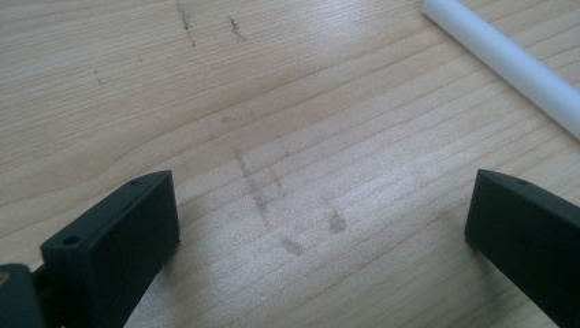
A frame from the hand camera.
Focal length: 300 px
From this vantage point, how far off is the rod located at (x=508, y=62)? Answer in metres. 0.128
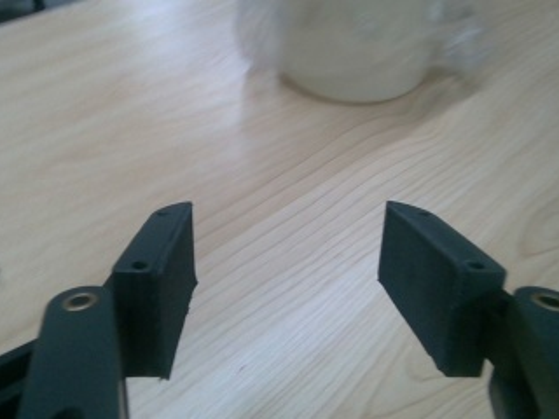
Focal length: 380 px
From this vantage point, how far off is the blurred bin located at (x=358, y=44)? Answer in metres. 0.247
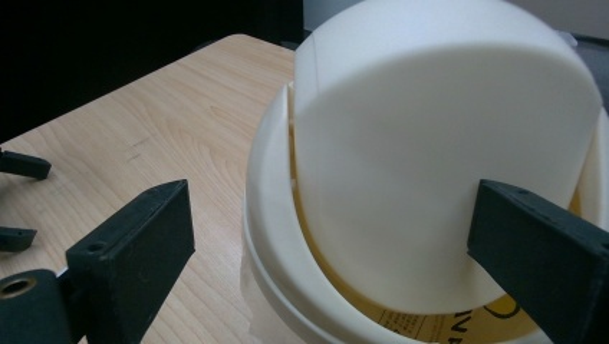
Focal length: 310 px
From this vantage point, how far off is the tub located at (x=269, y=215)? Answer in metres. 0.093
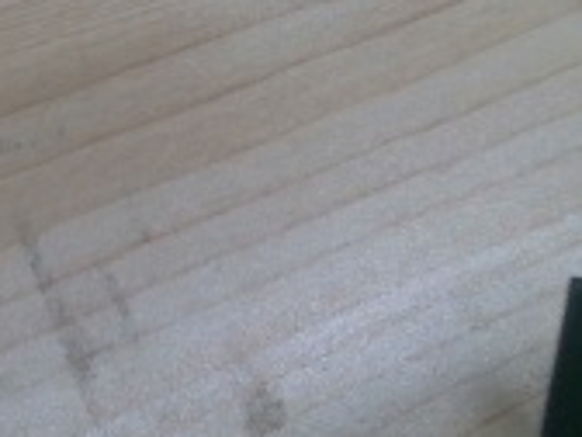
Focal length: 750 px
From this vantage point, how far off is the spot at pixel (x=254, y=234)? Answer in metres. 0.118
